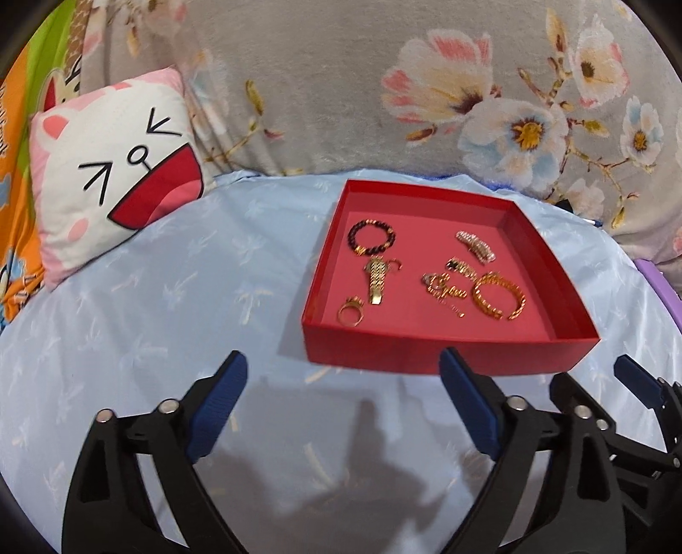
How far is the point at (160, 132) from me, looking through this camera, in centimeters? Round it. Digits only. 30
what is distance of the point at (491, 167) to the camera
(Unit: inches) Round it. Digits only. 15
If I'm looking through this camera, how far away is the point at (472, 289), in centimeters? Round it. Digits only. 24
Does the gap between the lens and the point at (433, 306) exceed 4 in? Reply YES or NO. YES
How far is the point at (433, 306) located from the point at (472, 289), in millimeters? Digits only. 54
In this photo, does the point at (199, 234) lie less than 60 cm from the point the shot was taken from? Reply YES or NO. YES
